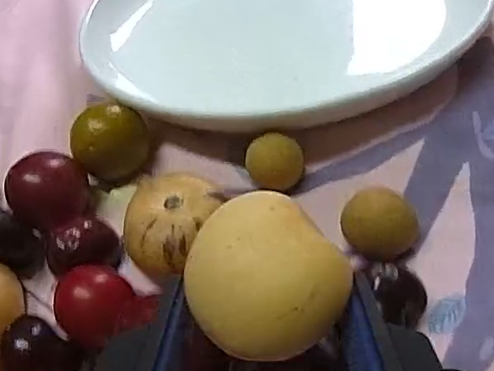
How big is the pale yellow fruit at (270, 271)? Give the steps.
Real size ≈ 3.3 cm
Edge pixels: (206, 333), (317, 228)
Size in the image = √((317 − 206)² + (333 − 228)²) = 153 px
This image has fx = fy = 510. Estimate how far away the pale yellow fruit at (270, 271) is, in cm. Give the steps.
Depth = focal length × real size / size in the image = 510 × 3.3 / 153 = 11.0 cm
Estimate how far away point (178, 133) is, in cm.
25.7
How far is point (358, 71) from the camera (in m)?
0.263
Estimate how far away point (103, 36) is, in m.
0.305
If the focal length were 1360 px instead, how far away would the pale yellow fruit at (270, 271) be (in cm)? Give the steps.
Depth = focal length × real size / size in the image = 1360 × 3.3 / 153 = 29.3 cm
